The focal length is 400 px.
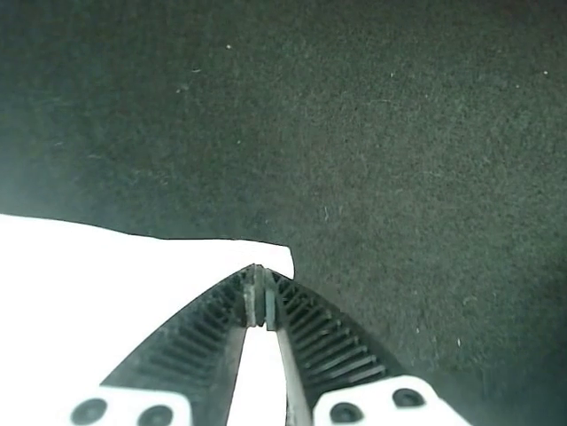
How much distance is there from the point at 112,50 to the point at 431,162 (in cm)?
12.8

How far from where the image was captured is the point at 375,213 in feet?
0.515

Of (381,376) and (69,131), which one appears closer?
(381,376)

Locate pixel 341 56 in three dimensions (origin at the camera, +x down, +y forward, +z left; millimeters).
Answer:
(-56, 150, -23)

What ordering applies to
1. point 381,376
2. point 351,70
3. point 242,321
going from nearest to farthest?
point 381,376, point 242,321, point 351,70

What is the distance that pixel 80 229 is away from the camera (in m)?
0.157

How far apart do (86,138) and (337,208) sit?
0.330 feet

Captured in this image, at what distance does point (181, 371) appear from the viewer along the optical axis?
0.086 metres

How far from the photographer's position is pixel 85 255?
15.7 centimetres

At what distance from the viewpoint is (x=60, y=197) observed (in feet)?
0.515

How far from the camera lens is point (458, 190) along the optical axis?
6.12 inches

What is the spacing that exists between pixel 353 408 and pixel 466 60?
13.3cm

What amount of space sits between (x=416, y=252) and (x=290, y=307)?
7.1 cm

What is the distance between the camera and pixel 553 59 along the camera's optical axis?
0.494 ft

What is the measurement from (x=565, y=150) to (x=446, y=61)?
0.057 m

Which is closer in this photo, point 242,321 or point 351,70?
point 242,321

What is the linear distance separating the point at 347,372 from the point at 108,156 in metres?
0.119

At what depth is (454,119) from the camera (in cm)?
15.3

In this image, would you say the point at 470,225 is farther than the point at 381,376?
Yes

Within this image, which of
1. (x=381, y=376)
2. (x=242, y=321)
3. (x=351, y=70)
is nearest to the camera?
(x=381, y=376)

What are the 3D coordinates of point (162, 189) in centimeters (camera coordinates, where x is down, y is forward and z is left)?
(-0.7, 15.6, 4.5)

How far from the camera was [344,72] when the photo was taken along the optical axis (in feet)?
0.492

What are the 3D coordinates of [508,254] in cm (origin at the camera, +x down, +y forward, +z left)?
(1.9, 15.8, -9.0)
